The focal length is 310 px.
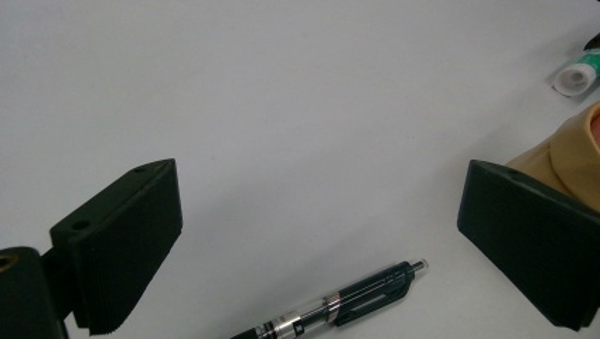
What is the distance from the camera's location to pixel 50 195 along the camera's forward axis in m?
0.165

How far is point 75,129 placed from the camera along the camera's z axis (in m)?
0.191

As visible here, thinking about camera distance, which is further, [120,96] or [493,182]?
[120,96]

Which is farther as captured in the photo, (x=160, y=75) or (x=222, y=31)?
(x=222, y=31)

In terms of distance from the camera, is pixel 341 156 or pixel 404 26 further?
pixel 404 26

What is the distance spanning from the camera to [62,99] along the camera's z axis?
0.662ft

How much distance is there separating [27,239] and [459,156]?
26.6cm

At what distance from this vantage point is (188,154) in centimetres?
19.2

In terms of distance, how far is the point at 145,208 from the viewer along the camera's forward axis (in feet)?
0.250

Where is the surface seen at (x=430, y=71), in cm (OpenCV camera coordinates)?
(11.8, -8.9, 27.7)

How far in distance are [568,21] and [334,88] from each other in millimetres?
344

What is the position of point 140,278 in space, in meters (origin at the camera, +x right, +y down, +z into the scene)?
(-0.039, 0.027, 0.075)

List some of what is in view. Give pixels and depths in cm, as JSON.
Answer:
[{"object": "black pen", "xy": [340, 302], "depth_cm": 15.0}]

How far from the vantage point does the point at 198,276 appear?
154 millimetres

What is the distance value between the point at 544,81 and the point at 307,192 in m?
0.273

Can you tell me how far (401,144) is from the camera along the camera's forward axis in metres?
0.222

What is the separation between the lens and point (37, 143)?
0.181 meters

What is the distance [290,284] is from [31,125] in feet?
0.607
